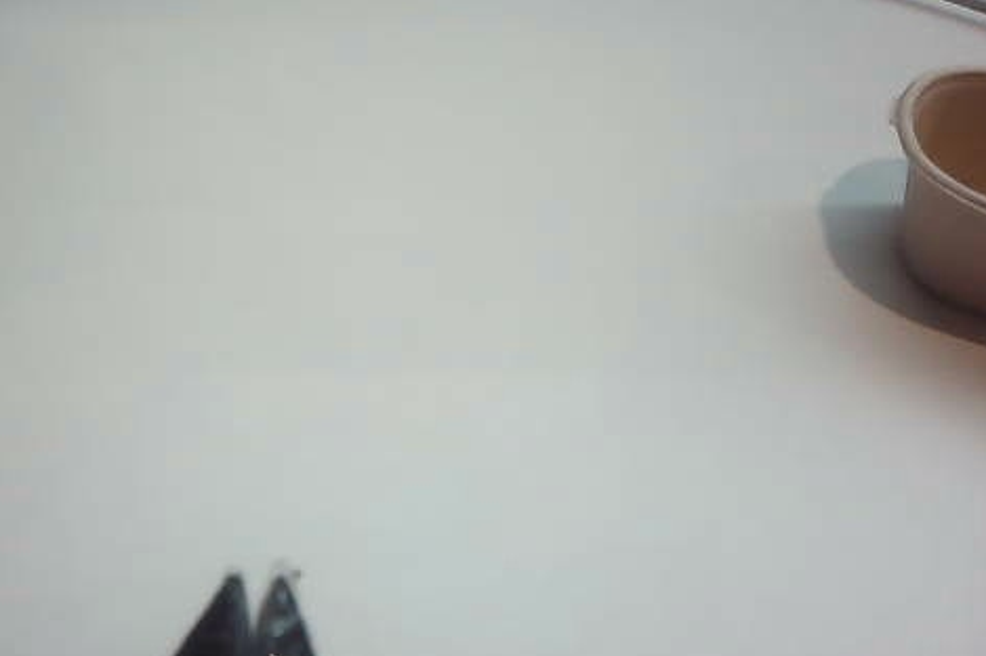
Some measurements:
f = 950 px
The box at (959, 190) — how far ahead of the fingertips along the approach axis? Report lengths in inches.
It's 7.8 inches.
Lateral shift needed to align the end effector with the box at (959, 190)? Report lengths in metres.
Close to 0.191 metres right.
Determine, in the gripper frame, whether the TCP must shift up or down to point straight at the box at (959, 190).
Shift down.
